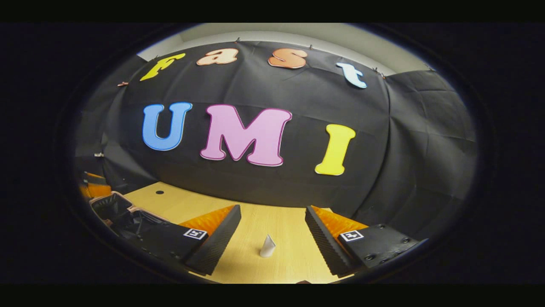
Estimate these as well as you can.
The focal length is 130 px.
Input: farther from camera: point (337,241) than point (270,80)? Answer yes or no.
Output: no
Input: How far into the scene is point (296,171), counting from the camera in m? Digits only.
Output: 0.609
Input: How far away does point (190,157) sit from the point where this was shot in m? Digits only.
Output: 0.559
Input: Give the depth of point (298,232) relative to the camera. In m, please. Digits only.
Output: 0.500
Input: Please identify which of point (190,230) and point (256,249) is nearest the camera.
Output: point (190,230)
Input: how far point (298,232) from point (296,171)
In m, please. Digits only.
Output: 0.330
